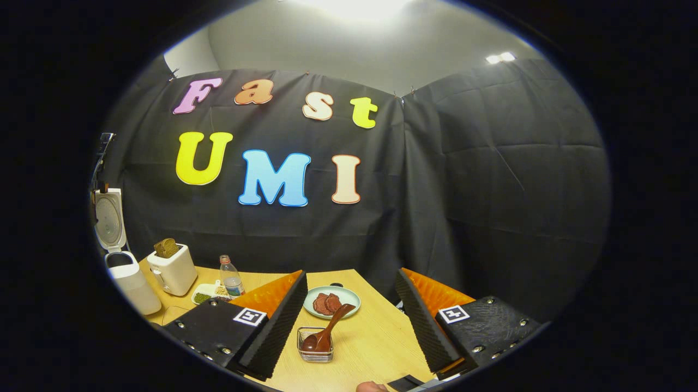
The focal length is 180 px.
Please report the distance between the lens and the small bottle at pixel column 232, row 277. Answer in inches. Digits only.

14.2

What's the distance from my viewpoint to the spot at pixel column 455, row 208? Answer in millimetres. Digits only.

763

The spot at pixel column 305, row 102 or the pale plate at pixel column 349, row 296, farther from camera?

spot at pixel column 305, row 102

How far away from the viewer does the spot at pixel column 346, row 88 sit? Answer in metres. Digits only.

1.013

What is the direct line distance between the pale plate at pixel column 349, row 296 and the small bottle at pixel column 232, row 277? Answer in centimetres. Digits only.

38.5

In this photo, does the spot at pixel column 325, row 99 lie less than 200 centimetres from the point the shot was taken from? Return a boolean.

True

